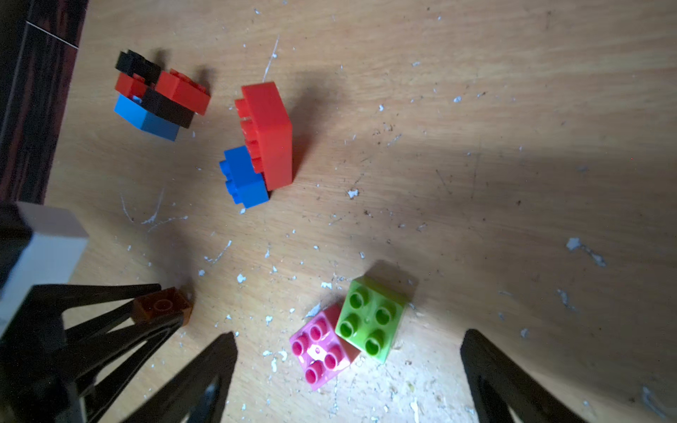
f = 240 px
[request] Before the grasp: does the blue brick at (245, 185) fit within a 10 millimetres grip aperture? Yes or no?
[reply] no
[request] Tell me which of the pink brick at (325, 354) and the blue brick at (245, 185) sits nearer to the lens.
[reply] the pink brick
[request] how far away is the green brick at (372, 310) from the camera in this shot
In millimeters, please.
[reply] 129 millimetres
